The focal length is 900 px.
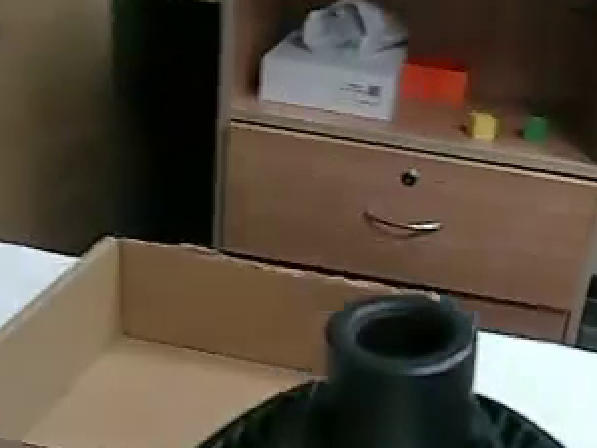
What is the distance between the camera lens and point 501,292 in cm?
131.1

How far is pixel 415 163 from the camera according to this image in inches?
49.85

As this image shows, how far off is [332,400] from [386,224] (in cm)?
119.5

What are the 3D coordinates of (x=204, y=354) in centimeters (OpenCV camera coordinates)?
(-4.4, 6.2, 43.6)

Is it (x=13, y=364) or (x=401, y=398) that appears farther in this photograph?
(x=13, y=364)

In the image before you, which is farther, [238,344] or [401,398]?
[238,344]

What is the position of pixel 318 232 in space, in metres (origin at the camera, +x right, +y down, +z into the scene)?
(0.029, 0.012, 1.336)

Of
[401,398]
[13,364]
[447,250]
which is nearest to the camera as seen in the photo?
[401,398]

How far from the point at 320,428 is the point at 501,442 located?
2.5cm

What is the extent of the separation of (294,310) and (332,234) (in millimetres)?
906

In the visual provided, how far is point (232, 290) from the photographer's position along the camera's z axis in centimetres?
43.4

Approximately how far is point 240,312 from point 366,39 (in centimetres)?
103.7

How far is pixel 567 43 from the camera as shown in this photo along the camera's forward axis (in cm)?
149.2

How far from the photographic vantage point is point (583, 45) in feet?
4.875

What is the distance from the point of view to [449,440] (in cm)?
11.8

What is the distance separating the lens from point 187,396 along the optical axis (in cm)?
39.7

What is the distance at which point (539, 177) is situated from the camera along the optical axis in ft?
4.046
